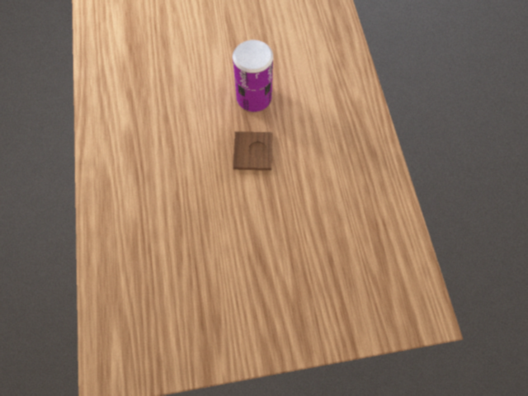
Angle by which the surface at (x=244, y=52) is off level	0 degrees
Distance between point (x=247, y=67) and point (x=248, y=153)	0.15 m
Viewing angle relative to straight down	22 degrees
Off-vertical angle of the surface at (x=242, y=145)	90 degrees
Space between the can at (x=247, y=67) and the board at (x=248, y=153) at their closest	0.04 m
